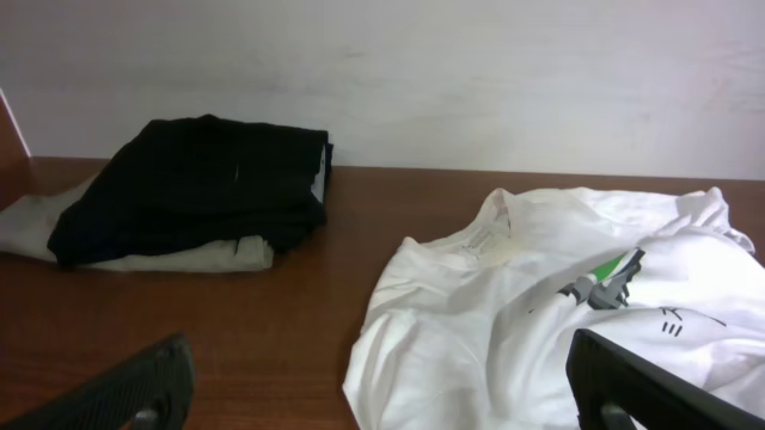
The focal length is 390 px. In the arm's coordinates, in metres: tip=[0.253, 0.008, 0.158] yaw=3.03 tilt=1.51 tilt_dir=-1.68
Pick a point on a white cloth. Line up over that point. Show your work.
White cloth: at (460, 352)
Spot straight below the gripper: below the image
Gap right in the image: about 0.067 m
Gap up in the image: about 0.142 m
Image right, in the arm's axes = (cos(yaw), sin(yaw)) = (cos(3.03), sin(3.03)) = (-0.994, 0.111)
Image up, in the arm's axes = (-sin(yaw), cos(yaw)) = (-0.111, -0.994)
Move = gap right * image right + gap up * image up = 0.067 * (-0.994, 0.111) + 0.142 * (-0.111, -0.994) = (-0.082, -0.134) m
Goal = tip + move = (0.253, 0.008) + (-0.082, -0.134) = (0.171, -0.126) m
Length of the move = sqrt((-0.082)^2 + (-0.134)^2) = 0.157 m
Already lined up (within 0.02 m)? 0.157 >= 0.02, so no
